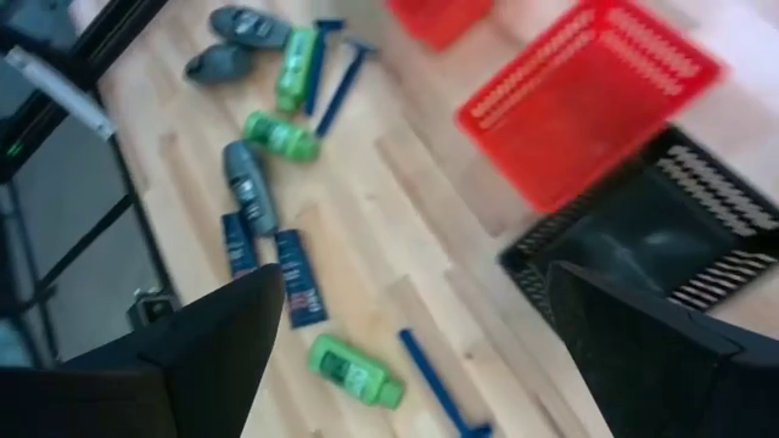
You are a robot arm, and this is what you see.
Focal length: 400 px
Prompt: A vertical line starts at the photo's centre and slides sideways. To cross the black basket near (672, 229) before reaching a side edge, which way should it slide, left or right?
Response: right

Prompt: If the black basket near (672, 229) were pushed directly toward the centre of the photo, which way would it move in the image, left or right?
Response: left

